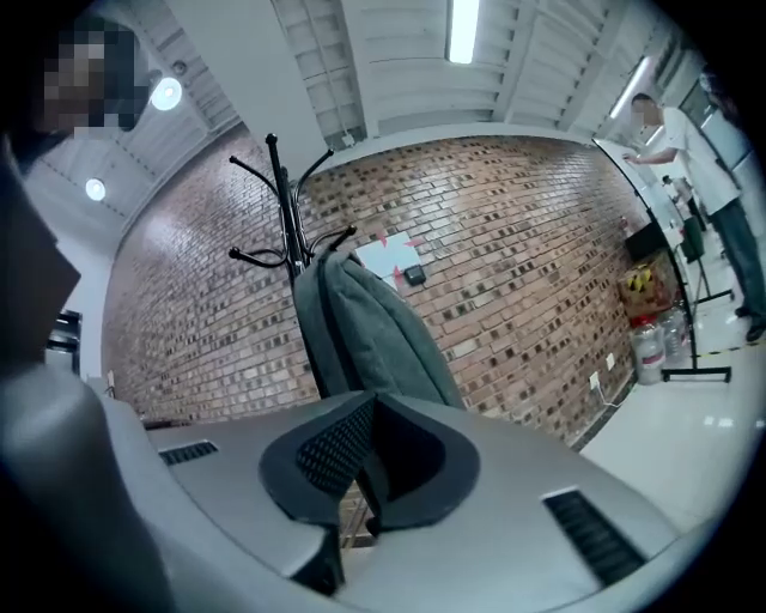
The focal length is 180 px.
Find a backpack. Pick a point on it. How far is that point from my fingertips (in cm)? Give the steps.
Where the fingertips would meet: pixel (371, 389), depth ≈ 10.7 cm
Backpack: pixel (371, 335), depth ≈ 16.2 cm
Forward = object depth - fingertip depth = 16.2 - 10.7 = 5.5 cm
Right of the fingertips ≈ -0.3 cm
Down from the fingertips ≈ -2.4 cm
Distance = √(forward² + right² + down²) = √(5.5² + (-0.3)² + (-2.4)²) = 6.0 cm
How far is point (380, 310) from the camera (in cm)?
18.0
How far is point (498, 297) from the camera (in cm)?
84.3
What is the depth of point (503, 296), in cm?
84.4
